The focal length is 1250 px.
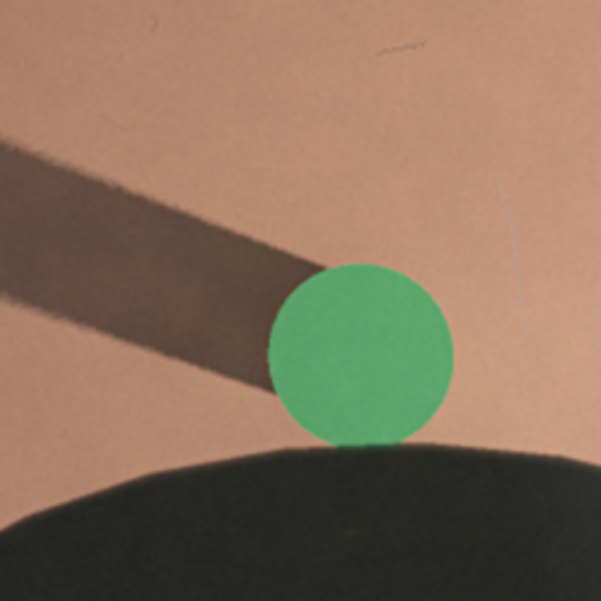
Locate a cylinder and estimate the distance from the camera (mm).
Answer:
(361, 356), 188 mm

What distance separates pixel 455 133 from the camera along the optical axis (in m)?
0.26

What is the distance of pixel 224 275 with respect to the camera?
258 mm

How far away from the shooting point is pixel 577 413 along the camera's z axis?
0.843 ft

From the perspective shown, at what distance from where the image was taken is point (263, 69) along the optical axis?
25.9 cm

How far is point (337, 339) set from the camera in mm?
188

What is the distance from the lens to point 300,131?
0.26m
